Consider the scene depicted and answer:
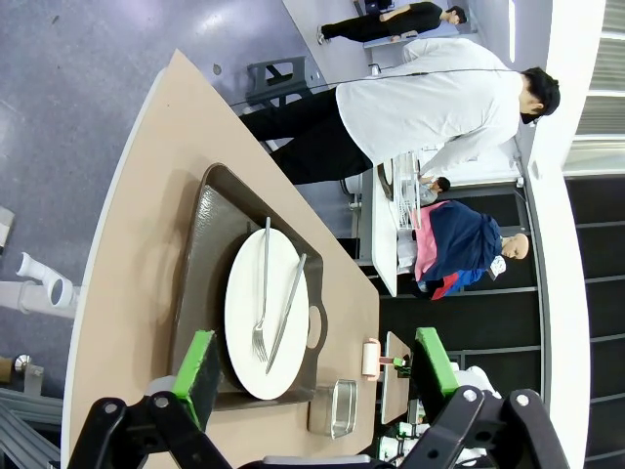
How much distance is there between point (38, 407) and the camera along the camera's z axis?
0.696m

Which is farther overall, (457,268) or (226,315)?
(457,268)

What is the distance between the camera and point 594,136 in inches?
162.29

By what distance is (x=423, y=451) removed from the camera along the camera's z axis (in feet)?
0.242

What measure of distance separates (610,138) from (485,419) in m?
6.288

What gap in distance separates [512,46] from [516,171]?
1947 millimetres

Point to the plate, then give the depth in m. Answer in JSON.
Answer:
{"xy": [266, 313], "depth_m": 0.512}

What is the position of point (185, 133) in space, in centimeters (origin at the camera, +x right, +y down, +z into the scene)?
(-15.1, -12.6, 39.2)

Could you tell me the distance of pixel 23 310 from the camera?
2.636ft

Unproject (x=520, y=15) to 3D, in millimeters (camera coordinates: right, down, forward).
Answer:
(2552, -2748, 3175)

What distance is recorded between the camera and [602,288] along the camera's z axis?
352.8 cm

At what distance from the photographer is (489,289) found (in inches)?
179.24

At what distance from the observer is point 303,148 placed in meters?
1.298

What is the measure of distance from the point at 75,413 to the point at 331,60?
4.605 m

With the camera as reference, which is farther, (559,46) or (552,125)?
(552,125)

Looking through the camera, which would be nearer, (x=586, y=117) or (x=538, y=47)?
(x=538, y=47)

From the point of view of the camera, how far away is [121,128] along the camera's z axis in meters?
1.218

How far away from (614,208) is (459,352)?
3.215 meters
